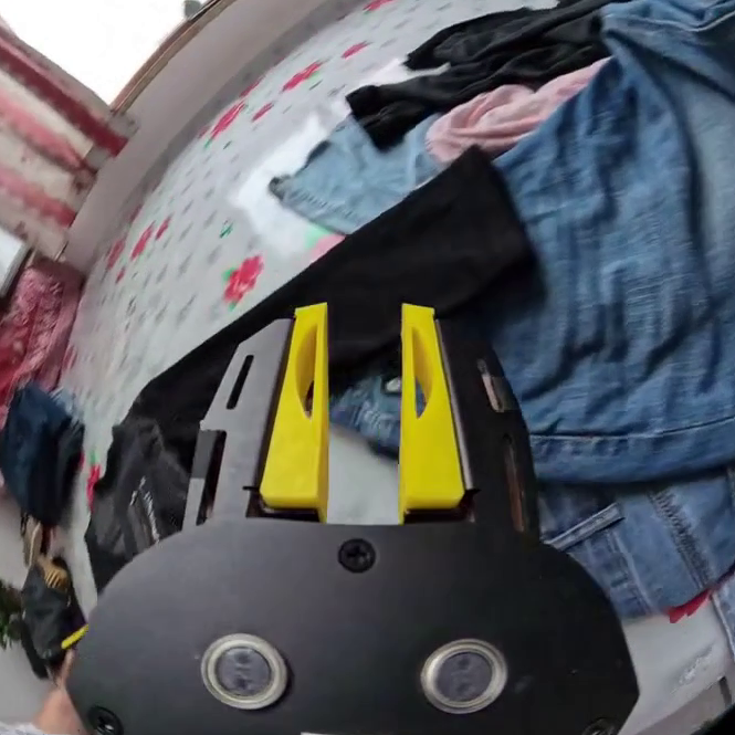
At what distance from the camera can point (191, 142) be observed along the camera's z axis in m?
0.935

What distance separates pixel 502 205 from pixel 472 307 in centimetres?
7.8

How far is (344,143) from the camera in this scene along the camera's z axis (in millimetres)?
384

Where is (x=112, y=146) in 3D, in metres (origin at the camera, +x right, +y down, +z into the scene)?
(-1.111, -0.910, 0.827)

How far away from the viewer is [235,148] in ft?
2.078

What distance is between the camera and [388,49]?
44.4 cm

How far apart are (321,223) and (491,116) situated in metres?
0.235

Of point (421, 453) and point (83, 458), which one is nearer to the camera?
point (421, 453)

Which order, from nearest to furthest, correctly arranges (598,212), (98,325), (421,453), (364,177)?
(421,453), (598,212), (364,177), (98,325)

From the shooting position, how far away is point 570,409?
16.0 cm

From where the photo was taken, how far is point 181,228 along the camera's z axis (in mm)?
631

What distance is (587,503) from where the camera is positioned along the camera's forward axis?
0.496 ft

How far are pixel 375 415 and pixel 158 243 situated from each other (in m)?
0.829

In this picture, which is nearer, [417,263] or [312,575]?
[312,575]

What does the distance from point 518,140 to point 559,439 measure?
0.741ft

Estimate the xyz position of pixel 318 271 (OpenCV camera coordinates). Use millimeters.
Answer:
(-51, -99, 310)

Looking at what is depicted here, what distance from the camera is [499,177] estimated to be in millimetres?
199

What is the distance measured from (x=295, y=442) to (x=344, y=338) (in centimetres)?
19.6

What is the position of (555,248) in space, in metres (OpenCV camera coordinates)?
(0.124, -0.072, 0.172)

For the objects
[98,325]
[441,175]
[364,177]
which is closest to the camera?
[441,175]

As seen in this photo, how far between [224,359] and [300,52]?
1155mm

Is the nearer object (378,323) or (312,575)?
(312,575)

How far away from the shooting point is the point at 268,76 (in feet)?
2.524
